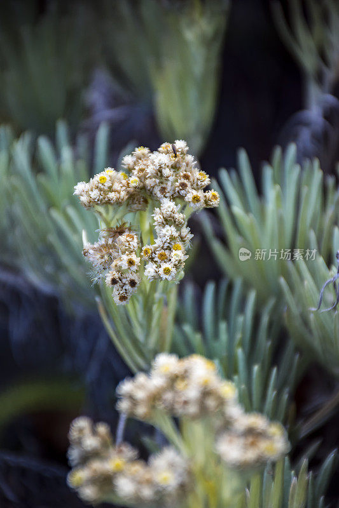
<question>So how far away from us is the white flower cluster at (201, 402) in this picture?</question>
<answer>274 mm</answer>
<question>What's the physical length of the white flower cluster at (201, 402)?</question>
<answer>60 mm</answer>
